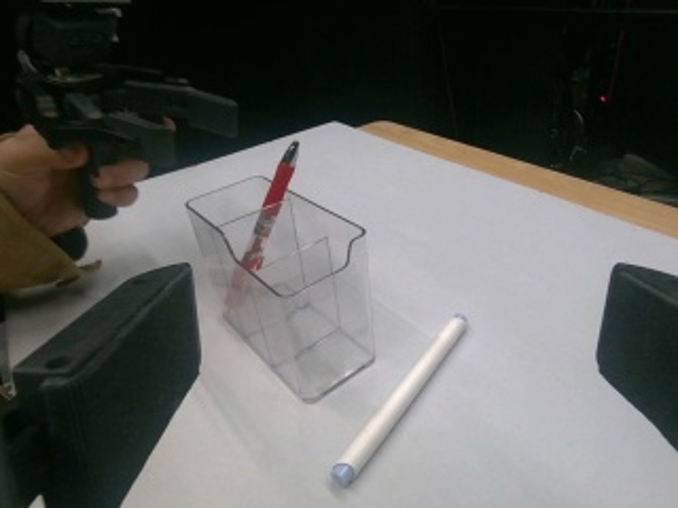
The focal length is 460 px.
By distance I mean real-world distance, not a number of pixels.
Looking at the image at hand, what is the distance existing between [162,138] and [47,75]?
10.6 cm

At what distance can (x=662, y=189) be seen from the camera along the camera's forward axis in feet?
6.005

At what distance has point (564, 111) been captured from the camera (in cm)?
183.7

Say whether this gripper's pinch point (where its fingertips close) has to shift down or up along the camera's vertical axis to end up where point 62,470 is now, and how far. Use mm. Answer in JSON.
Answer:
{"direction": "down", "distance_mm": 21}

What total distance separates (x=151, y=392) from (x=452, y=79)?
5.788 feet

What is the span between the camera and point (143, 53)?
42.29 inches

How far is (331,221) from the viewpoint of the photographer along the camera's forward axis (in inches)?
11.37

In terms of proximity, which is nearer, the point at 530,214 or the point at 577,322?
the point at 577,322

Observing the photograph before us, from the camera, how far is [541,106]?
1.612 m

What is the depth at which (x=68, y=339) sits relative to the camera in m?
0.064

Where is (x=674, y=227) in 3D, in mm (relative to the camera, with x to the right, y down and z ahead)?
(336, -27, 449)

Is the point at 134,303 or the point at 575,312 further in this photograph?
the point at 575,312

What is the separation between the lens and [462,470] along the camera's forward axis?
0.798ft

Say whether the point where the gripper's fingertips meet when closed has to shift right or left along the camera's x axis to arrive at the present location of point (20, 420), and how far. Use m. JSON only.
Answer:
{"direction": "left", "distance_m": 0.050}

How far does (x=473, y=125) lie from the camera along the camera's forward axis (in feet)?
5.784

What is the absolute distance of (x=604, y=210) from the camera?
1.601 feet

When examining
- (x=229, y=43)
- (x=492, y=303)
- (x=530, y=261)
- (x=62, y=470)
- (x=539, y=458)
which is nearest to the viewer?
(x=62, y=470)

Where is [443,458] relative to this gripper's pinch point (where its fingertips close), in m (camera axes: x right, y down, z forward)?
(0.046, 0.106, 0.138)

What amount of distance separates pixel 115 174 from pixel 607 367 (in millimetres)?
338

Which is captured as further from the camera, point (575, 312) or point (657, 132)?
point (657, 132)

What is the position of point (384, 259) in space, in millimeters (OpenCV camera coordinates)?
(42, 5, 422)

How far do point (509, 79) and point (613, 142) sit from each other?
2.425ft

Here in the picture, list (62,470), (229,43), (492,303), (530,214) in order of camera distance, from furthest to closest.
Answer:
(229,43) → (530,214) → (492,303) → (62,470)

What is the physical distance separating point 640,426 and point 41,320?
0.445m

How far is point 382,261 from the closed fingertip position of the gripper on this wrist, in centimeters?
30.9

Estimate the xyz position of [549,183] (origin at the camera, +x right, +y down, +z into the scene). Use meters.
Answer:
(0.260, -0.087, 0.559)

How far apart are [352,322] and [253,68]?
1.140 meters
